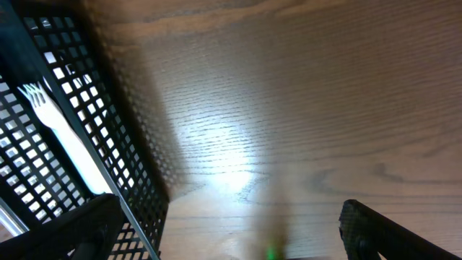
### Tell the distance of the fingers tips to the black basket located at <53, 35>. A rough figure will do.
approx. 20 centimeters

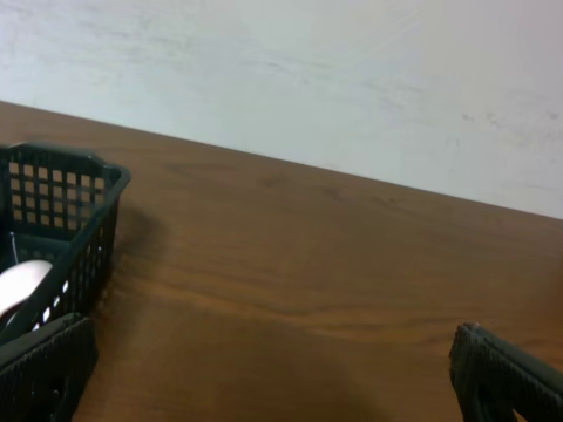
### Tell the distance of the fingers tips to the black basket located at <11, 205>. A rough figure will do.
approx. 33 centimeters

